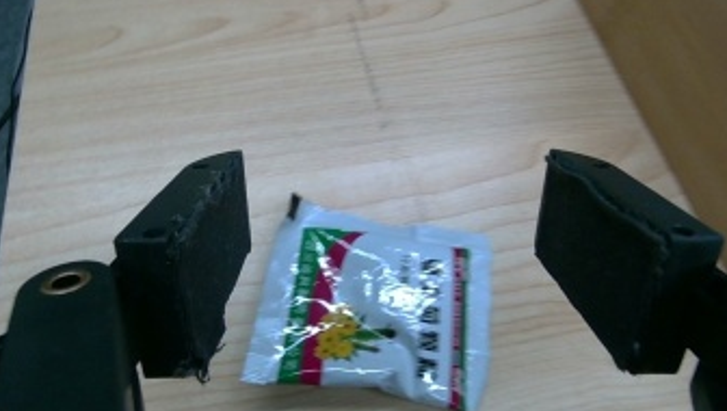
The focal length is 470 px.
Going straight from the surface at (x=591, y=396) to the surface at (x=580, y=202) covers 5 inches.
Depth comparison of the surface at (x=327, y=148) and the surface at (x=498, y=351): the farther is the surface at (x=327, y=148).
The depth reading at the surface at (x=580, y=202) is 3 inches.
